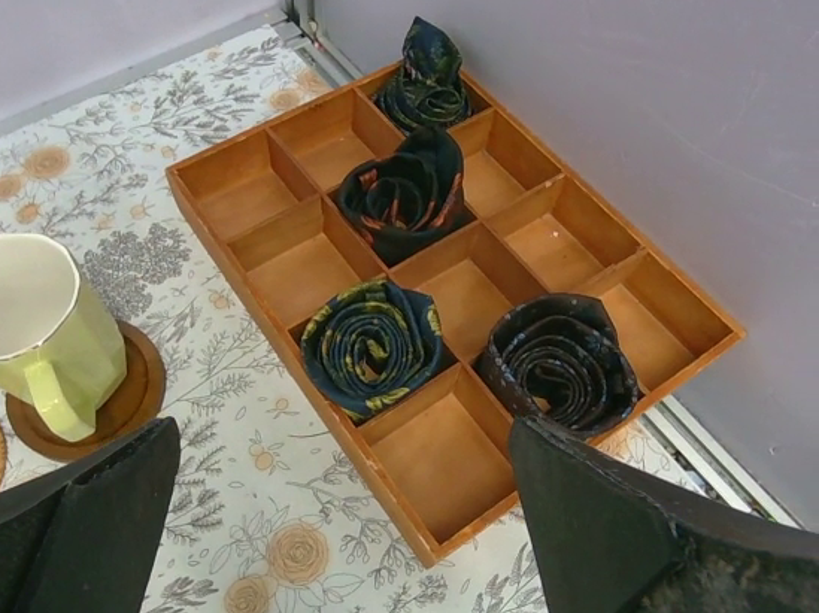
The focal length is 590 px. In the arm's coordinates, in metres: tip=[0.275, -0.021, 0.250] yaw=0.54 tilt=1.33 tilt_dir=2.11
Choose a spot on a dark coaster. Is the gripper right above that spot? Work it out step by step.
Dark coaster: at (135, 404)
Going straight down, the gripper lands at: (354, 561)
Error right in the image ~ -0.152 m
Error up in the image ~ 0.103 m
Image right, in the arm's axes = (cos(yaw), sin(yaw)) = (cos(0.54), sin(0.54)) = (0.858, 0.514)
Image up, in the arm's axes = (-sin(yaw), cos(yaw)) = (-0.514, 0.858)
Move = error right * image right + error up * image up = -0.152 * (0.858, 0.514) + 0.103 * (-0.514, 0.858) = (-0.183, 0.010) m
Goal = tip + move = (0.275, -0.021) + (-0.183, 0.010) = (0.092, -0.011) m
Length of the move = sqrt((-0.183)**2 + 0.010**2) = 0.183 m
Lined up (within 0.02 m)? 0.183 >= 0.02, so no
